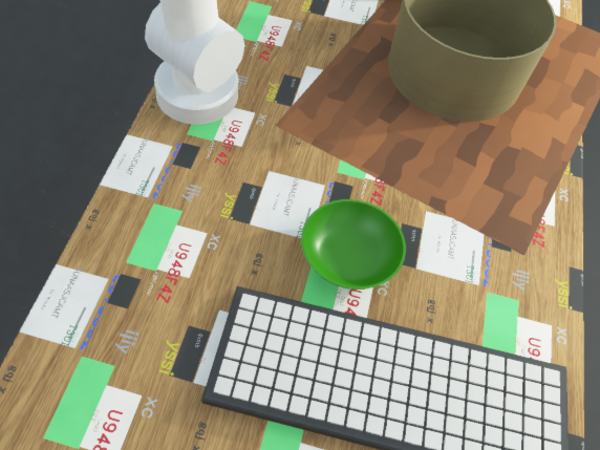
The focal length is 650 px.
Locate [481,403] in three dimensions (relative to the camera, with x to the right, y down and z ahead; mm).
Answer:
(181, 178, 658)

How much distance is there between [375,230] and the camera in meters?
0.764

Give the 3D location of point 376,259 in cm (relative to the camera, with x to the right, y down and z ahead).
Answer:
(8.7, 4.0, 75.1)

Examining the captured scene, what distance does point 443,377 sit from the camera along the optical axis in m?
0.670

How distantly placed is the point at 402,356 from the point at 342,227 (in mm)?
171

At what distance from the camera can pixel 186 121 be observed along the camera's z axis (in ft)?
2.736

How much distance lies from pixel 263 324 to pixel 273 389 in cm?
6.9

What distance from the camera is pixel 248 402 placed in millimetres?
635

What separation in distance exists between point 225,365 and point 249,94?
395mm

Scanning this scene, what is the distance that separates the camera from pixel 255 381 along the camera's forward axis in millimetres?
647

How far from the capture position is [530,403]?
66.1 cm

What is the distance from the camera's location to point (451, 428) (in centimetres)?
63.8

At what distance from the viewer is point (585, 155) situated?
1763 millimetres

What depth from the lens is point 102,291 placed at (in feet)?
2.294

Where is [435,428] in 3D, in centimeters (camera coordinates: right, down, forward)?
(13.1, 19.7, 63.7)
